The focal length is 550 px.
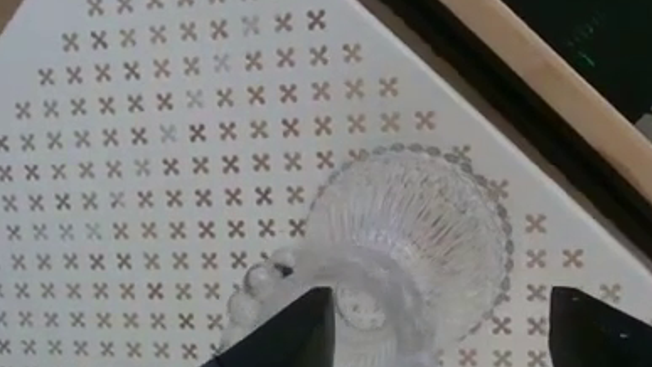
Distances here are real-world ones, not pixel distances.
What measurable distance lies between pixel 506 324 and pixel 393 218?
50 millimetres

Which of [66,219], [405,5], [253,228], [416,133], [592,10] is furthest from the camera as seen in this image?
[592,10]

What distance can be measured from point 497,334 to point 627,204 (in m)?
0.159

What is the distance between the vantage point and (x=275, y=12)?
18.6cm

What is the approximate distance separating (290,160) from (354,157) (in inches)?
0.89

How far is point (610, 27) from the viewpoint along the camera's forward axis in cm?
86.6

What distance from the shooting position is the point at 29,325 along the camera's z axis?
223 millimetres

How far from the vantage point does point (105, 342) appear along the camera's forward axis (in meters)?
0.213

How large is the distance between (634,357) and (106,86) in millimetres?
189

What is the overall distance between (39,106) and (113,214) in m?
0.047

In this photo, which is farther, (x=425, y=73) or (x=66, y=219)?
(x=66, y=219)

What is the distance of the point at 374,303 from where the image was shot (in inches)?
6.93

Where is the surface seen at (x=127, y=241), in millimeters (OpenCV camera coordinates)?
(-70, 21, 207)

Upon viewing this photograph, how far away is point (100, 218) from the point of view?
21.0 centimetres

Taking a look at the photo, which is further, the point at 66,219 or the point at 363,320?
the point at 66,219

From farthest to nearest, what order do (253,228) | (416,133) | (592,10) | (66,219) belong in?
(592,10)
(66,219)
(253,228)
(416,133)

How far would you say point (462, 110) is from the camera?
168 millimetres

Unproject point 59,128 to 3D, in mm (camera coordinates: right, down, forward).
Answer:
(-94, -19, 212)

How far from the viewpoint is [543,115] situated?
0.947 ft

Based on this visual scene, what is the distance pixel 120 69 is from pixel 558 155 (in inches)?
8.59

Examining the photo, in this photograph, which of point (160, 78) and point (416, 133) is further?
point (160, 78)

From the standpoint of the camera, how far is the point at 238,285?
0.196 metres

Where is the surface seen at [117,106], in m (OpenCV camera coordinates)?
(-0.072, -0.026, 0.205)
